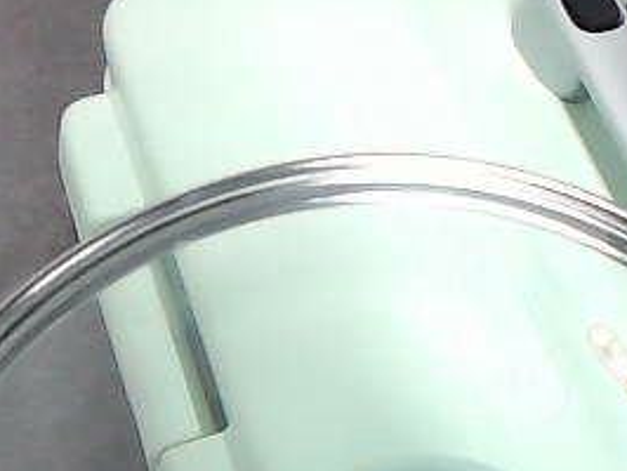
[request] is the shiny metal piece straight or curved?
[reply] curved
[request] When you look at this picture and think about how far things are from the camera, which would you say is nearer, pixel x=276, y=189 or pixel x=345, y=243?
[reply] Pretty sure it's pixel x=276, y=189.
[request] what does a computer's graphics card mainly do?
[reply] it handles the work of drawing images and video for the screen.
[request] Given pixel x=213, y=184 and pixel x=312, y=222, return the one farther from the camera.
[reply] pixel x=312, y=222
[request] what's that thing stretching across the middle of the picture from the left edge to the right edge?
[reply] it's a shiny, silver metal band or rod that arches across the view.
[request] Give the depth of pixel x=260, y=458 relative to the camera.
[reply] Maybe 30.1cm.
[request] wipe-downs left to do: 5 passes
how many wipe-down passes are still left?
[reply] 5 passes
[request] As seen in the photo, which lies farther from the camera: pixel x=368, y=455 or the point at x=31, y=469?
[reply] The point at x=31, y=469, I'd say.
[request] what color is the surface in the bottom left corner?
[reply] it's a dark grey.
